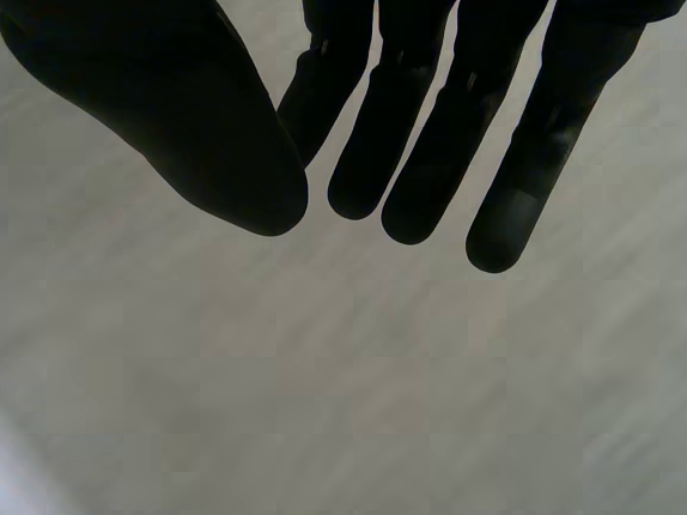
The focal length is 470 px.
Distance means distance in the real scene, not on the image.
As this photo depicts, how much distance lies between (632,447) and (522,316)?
21.5 centimetres

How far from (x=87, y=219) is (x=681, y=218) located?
728 millimetres

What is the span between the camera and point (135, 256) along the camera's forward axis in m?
0.538

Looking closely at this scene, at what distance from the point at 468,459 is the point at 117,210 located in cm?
50.3

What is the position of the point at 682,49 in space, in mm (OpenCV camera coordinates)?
(446, -273, 608)

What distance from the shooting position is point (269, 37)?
56.4 centimetres

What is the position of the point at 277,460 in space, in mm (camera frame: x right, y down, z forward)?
(-76, 233, 541)

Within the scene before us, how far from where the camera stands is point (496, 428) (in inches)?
22.18

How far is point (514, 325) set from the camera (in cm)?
57.1

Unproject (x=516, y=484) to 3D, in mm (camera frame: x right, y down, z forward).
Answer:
(208, 273, 562)

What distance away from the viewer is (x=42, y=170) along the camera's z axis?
53.4 centimetres

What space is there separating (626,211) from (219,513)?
612 millimetres

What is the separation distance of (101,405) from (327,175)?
0.366m

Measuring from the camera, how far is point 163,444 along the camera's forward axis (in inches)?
20.91

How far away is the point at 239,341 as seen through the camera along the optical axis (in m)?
0.543

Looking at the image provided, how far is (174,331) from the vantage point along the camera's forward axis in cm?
53.8

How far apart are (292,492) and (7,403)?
33.1 centimetres

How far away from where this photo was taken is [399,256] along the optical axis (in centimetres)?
56.4
